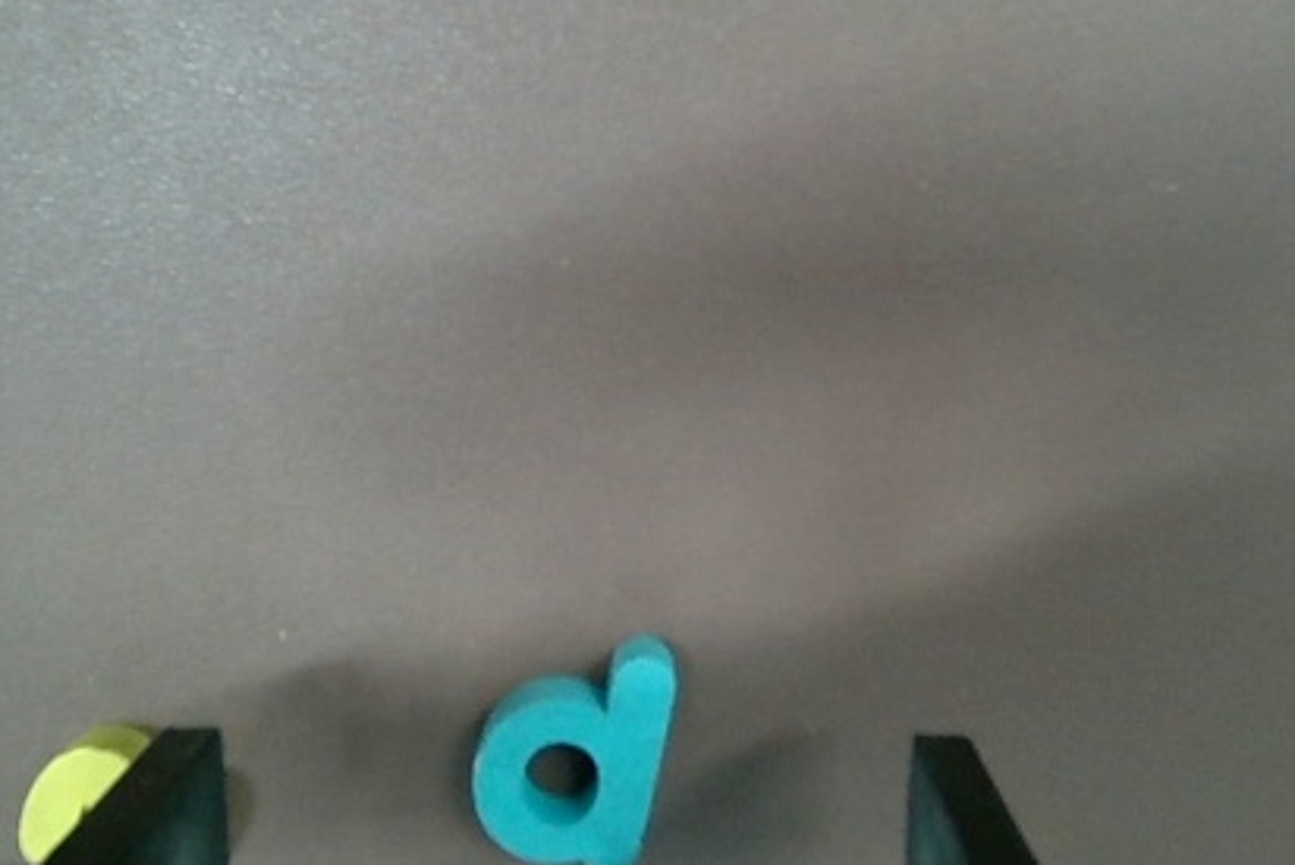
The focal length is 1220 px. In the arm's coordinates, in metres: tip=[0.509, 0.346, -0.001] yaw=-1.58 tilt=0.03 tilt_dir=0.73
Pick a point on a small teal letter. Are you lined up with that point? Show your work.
Small teal letter: at (592, 825)
Where the gripper would land: (578, 768)
Offset right in the image ≈ 0.002 m
Offset up in the image ≈ -0.009 m
Image right, in the arm's axes = (cos(yaw), sin(yaw)) = (cos(-1.58), sin(-1.58)) = (-0.009, -1.000)
Image up, in the arm's axes = (-sin(yaw), cos(yaw)) = (1.000, -0.009)
Move = offset right * image right + offset up * image up = 0.002 * (-0.009, -1.000) + (-0.009) * (1.000, -0.009) = (-0.009, -0.002) m
Goal = tip + move = (0.509, 0.346) + (-0.009, -0.002) = (0.500, 0.344) m
Length of the move = sqrt((-0.009)^2 + (-0.002)^2) = 0.009 m
Lined up (within 0.02 m)? 0.009 < 0.02, so yes
